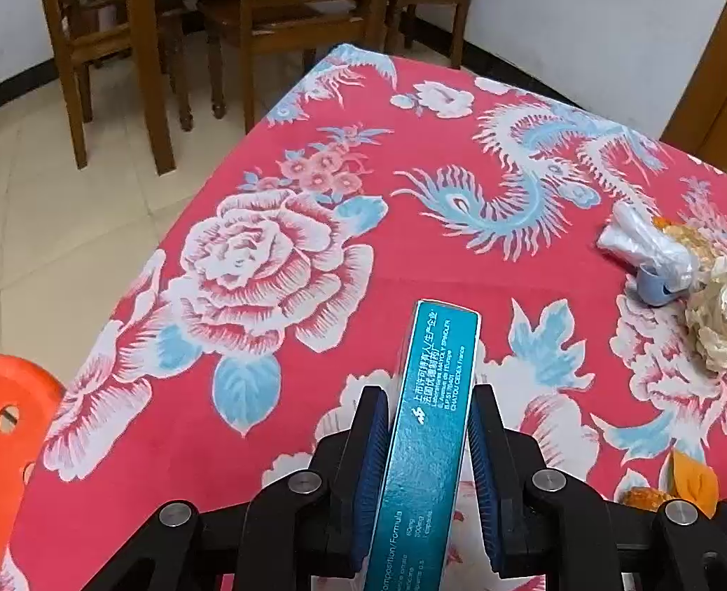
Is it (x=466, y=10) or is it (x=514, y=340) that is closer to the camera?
(x=514, y=340)

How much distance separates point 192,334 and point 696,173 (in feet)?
1.632

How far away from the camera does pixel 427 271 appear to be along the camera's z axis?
23.4 centimetres

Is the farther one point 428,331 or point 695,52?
point 695,52

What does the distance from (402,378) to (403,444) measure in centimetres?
1.7

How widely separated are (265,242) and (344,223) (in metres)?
0.048

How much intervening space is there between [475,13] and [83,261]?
1752mm

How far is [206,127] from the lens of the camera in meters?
1.303

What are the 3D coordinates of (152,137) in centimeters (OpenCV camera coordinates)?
(-59.6, -42.3, 103.6)

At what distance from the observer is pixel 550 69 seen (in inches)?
55.53

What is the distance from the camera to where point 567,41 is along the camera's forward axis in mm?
1282

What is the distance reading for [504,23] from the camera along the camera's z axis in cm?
146.8

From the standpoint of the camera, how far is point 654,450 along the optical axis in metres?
0.171

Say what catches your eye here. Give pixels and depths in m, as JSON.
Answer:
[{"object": "teal medicine box", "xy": [425, 460], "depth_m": 0.099}, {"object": "red floral tablecloth", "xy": [300, 243], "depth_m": 0.240}]

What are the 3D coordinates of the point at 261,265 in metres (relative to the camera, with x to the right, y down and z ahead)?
(-0.055, -0.016, 0.228)

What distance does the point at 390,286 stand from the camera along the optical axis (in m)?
0.225

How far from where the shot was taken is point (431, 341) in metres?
0.117
